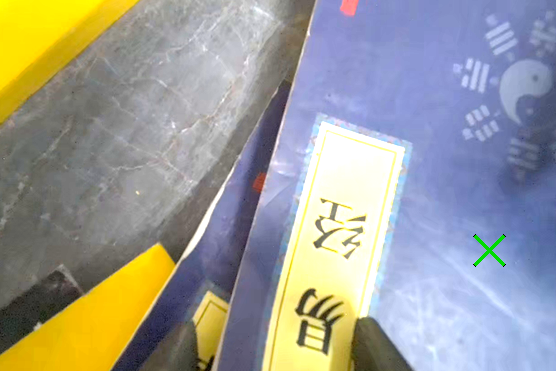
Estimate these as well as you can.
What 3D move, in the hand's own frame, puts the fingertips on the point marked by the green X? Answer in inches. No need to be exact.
3 inches right / 1 inch up / 1 inch forward

